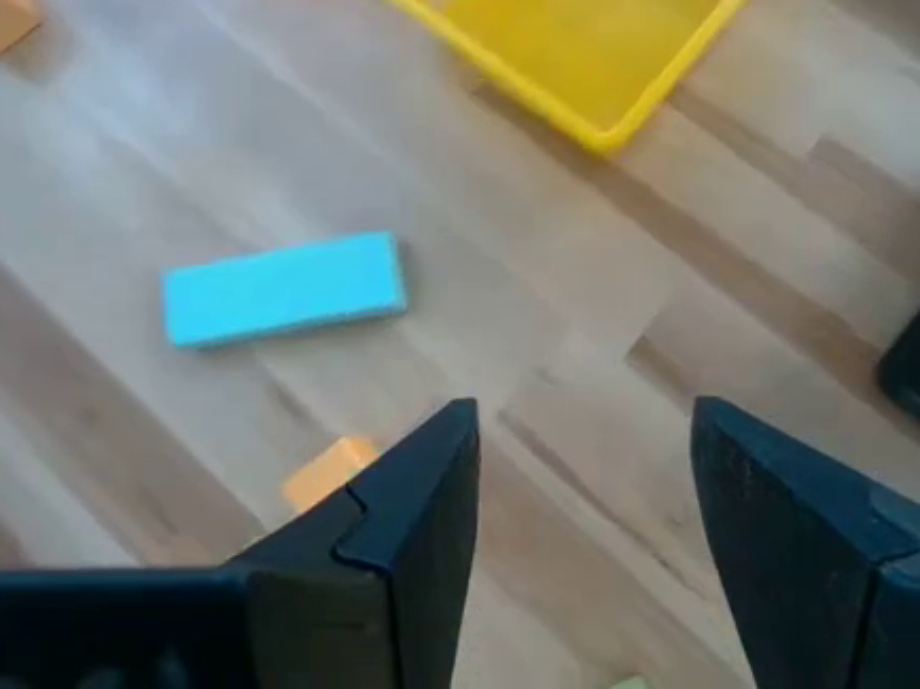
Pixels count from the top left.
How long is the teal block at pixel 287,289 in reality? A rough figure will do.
Maybe 9 cm.
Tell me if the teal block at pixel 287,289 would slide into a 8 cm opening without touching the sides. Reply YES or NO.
YES
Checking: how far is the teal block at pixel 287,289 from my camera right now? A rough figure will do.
Somewhere near 25 cm.
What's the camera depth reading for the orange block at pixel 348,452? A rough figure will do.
That's 23 cm.
